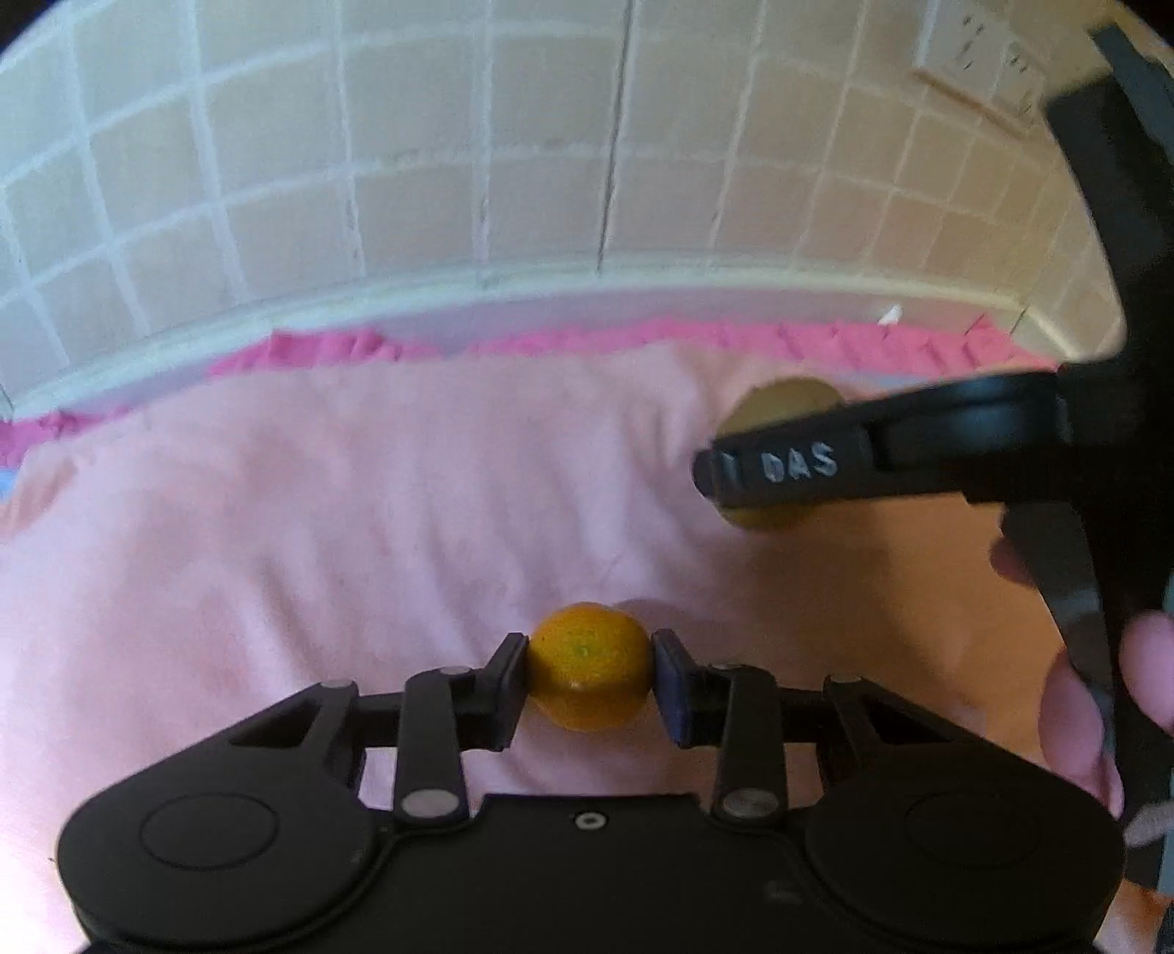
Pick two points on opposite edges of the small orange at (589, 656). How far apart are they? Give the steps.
Real span ≈ 3.4 cm
Edge pixels: (589, 602), (589, 731)
Span in pixels = 731 - 602 = 129 px
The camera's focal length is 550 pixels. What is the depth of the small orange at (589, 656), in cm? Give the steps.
Depth = focal length · real span / span in pixels = 550 · 3.4 / 129 = 14.5 cm
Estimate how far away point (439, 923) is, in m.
0.04
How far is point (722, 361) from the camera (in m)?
0.29
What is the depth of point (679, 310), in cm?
34.7
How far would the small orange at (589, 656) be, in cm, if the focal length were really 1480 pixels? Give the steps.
Depth = focal length · real span / span in pixels = 1480 · 3.4 / 129 = 39.0 cm
